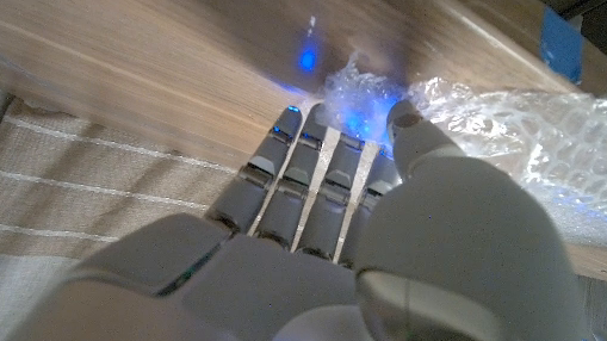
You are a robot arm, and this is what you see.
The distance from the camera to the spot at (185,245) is 6.9 centimeters.
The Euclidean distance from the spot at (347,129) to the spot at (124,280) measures 9.9 centimeters.
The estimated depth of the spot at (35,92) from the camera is 33.3 centimeters.
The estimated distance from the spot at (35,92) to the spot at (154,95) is 20.5 centimeters.
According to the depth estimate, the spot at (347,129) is 12.8 centimeters from the camera.
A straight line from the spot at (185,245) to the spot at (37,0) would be 15.7 centimeters long.
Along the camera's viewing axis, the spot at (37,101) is 37.4 centimeters out.
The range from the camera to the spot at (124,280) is 5.9 centimeters.
